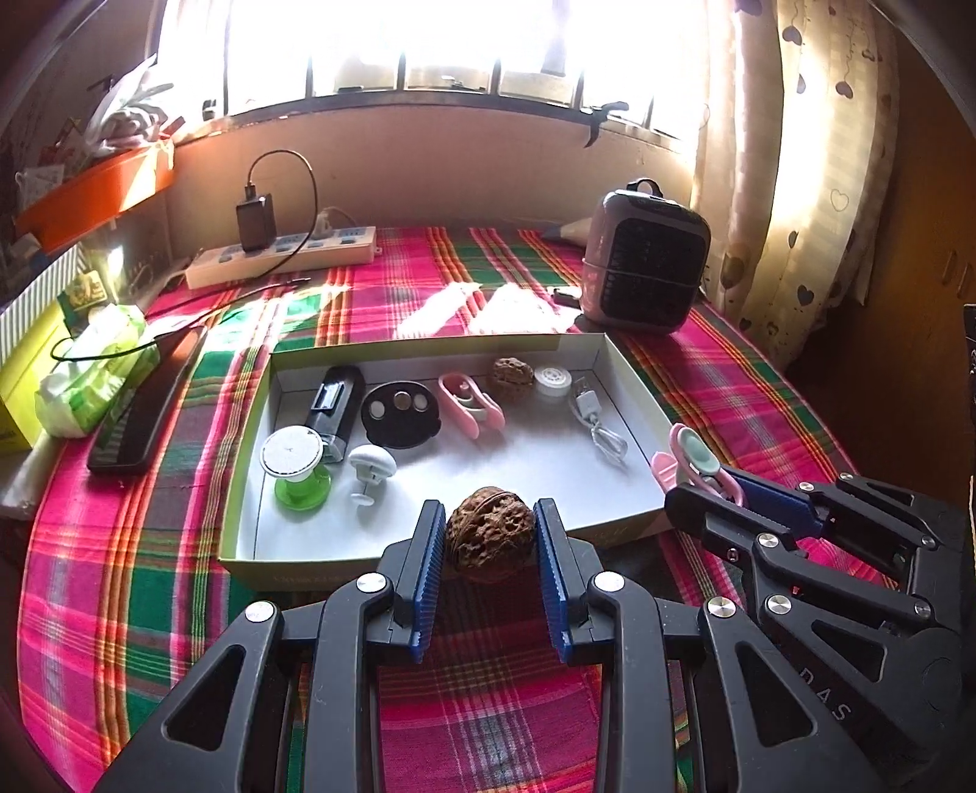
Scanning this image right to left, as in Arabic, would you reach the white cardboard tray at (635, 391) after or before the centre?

Before

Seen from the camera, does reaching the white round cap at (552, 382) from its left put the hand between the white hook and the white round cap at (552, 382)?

Yes

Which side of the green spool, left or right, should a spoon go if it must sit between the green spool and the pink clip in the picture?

Right

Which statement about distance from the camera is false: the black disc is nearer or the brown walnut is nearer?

The black disc is nearer

